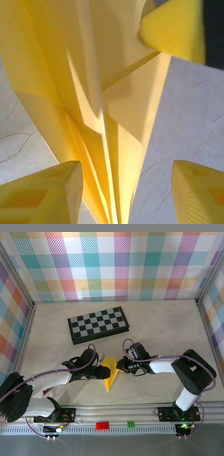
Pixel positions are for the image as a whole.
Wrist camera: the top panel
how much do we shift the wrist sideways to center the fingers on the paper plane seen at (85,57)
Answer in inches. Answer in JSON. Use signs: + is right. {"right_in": -0.7}
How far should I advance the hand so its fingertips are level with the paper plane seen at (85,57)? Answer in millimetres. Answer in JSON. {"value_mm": 36}
